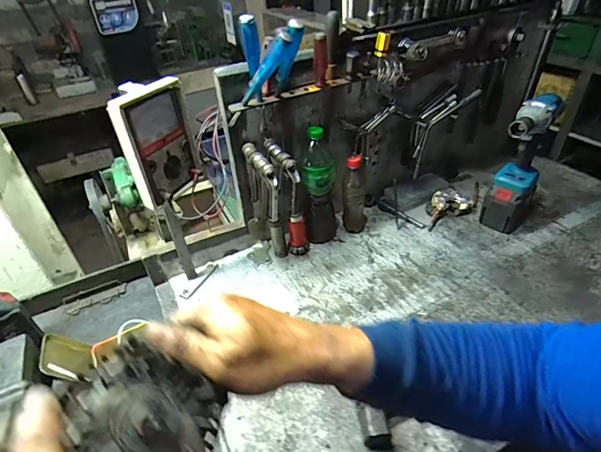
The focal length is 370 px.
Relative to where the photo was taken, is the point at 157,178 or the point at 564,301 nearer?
the point at 157,178

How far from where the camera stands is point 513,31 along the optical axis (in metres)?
0.89

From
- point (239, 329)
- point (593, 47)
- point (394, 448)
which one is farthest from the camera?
point (593, 47)

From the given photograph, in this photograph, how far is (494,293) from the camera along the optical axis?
2.403 feet

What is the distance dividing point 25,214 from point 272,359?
1118mm

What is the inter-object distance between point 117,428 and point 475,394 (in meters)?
0.27

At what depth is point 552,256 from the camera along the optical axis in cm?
80.1

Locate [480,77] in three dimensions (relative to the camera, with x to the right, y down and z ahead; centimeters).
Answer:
(43.5, -35.8, 90.7)

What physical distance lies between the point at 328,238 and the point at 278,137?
26.5 cm

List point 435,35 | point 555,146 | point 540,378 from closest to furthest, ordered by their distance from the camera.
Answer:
point 540,378 → point 435,35 → point 555,146

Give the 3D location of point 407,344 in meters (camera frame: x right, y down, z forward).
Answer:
(0.090, 0.100, 0.318)

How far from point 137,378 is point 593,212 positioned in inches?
41.80

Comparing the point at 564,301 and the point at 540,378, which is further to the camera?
the point at 564,301

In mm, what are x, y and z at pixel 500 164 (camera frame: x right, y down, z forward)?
(588, -182, 1102)

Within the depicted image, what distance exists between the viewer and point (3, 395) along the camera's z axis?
0.46m

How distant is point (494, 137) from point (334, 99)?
1.875 ft

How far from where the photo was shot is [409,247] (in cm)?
85.2

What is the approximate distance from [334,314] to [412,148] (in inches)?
17.65

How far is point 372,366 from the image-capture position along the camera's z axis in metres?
0.29

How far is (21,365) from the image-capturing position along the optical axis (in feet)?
1.74

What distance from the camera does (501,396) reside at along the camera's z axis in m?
0.31

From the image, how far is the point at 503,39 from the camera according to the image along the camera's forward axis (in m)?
0.89

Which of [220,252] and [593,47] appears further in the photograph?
[593,47]
